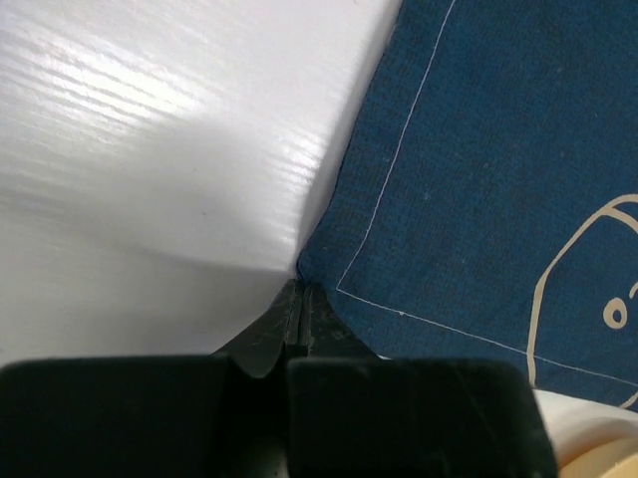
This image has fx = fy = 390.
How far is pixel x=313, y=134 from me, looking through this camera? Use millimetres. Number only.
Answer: 139
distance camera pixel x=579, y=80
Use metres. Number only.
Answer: 0.167
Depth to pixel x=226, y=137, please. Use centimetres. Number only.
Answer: 12.8
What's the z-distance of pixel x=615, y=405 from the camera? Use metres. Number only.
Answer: 0.242
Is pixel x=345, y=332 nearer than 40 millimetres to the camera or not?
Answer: no
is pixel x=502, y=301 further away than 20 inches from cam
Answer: no
